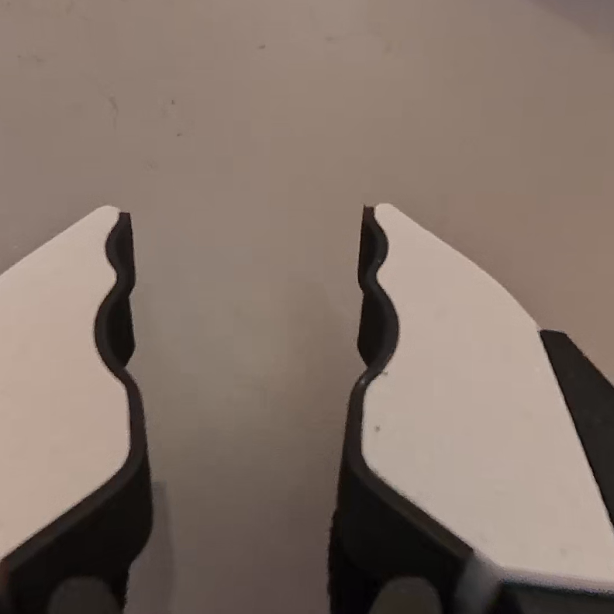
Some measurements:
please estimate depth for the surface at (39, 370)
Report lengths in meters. 0.082 m
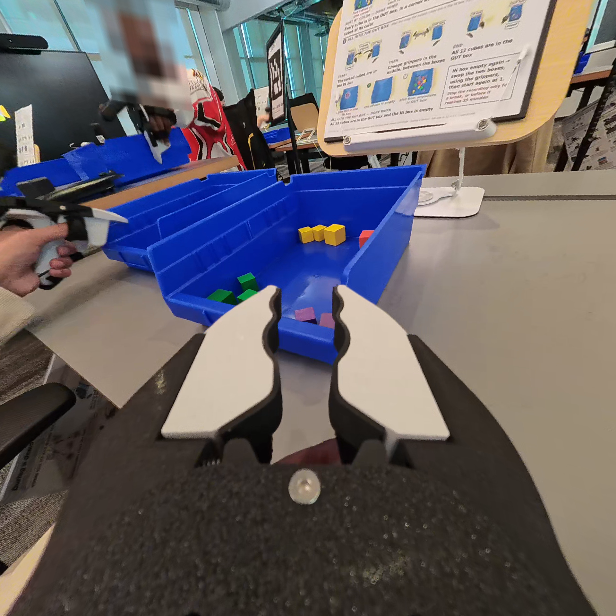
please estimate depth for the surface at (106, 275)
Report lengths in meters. 0.490 m
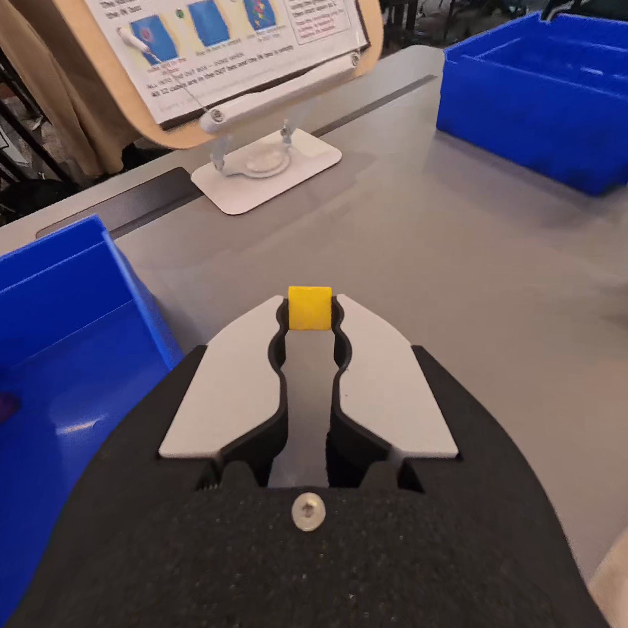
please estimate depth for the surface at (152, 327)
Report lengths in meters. 0.190 m
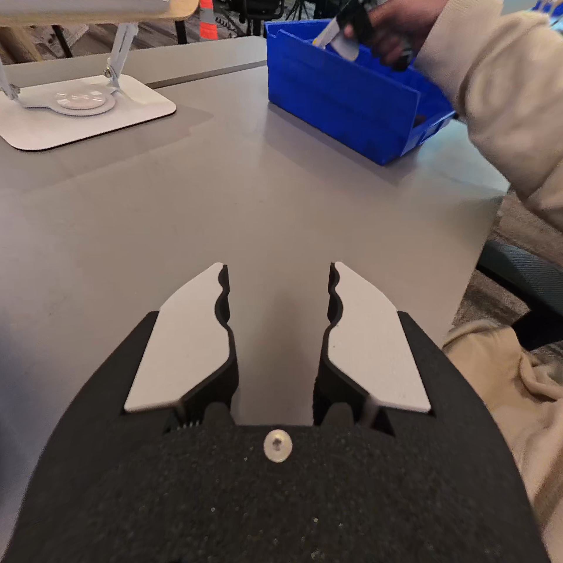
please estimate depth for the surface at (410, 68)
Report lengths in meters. 0.433 m
